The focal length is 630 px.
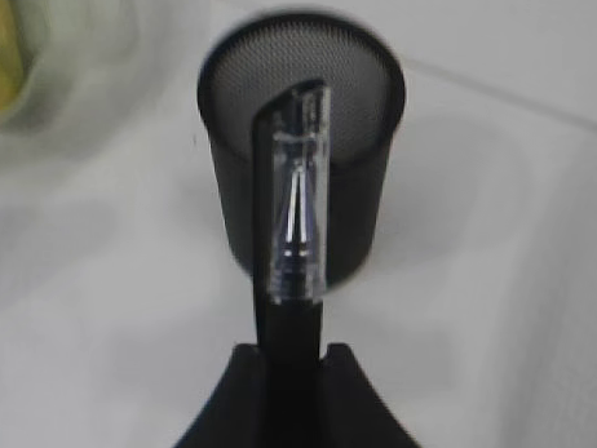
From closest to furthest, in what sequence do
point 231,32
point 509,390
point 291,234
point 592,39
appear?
point 291,234, point 231,32, point 509,390, point 592,39

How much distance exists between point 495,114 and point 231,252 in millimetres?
176

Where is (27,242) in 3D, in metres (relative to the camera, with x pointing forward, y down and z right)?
(0.340, 0.010, -0.145)

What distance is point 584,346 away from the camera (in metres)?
0.305

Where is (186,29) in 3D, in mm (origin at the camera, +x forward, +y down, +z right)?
(416, -127, -73)

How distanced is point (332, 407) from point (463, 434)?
217 mm

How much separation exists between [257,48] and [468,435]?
0.643 ft

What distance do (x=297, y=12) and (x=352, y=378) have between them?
207mm

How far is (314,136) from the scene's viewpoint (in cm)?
10.4

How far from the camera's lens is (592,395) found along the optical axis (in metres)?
0.294

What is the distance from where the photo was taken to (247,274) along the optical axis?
32.8 centimetres

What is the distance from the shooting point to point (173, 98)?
387mm

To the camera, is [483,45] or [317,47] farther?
[483,45]

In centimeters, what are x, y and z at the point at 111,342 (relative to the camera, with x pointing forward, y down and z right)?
(31.1, 5.8, -9.2)

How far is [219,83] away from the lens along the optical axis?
0.265m

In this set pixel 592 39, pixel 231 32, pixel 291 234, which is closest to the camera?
pixel 291 234

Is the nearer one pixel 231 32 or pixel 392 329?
pixel 231 32

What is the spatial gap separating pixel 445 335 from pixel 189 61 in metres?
0.230

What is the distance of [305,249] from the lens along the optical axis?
0.108 metres

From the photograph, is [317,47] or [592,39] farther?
[592,39]

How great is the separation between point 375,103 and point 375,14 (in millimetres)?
163

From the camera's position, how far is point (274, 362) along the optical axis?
0.111 meters

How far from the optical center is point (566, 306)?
316 millimetres
